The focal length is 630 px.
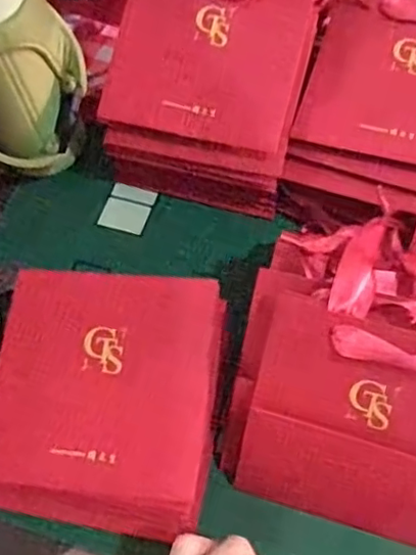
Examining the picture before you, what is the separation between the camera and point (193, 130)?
18.72 inches

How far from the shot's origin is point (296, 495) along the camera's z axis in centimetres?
40.2

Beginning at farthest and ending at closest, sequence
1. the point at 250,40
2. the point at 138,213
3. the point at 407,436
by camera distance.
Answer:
the point at 138,213 → the point at 250,40 → the point at 407,436

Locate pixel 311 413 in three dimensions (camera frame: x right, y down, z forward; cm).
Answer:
(6.4, 8.4, 38.8)

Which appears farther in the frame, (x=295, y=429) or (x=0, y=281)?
(x=0, y=281)

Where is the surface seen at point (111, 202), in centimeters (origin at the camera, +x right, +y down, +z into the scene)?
(-8.1, -6.3, 53.2)

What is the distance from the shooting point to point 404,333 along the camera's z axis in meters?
0.366

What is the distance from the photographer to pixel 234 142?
475mm

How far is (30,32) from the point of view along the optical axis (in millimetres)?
446

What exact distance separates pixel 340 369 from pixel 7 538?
23.9 cm

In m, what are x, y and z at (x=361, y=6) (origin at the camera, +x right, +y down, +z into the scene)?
(0.120, -0.212, 0.491)

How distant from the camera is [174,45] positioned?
18.73 inches

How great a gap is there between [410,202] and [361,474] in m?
0.198

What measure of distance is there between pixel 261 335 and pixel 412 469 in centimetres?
12.3

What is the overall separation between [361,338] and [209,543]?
0.144 m

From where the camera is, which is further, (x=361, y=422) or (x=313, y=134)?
(x=313, y=134)

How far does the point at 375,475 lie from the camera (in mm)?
387

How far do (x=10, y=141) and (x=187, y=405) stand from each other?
0.831 feet

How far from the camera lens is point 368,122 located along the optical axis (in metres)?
0.468

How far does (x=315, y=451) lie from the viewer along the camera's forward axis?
0.394m

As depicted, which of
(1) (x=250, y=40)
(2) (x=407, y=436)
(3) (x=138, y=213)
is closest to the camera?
(2) (x=407, y=436)

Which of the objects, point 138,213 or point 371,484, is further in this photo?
point 138,213

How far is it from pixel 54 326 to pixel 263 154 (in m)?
0.198
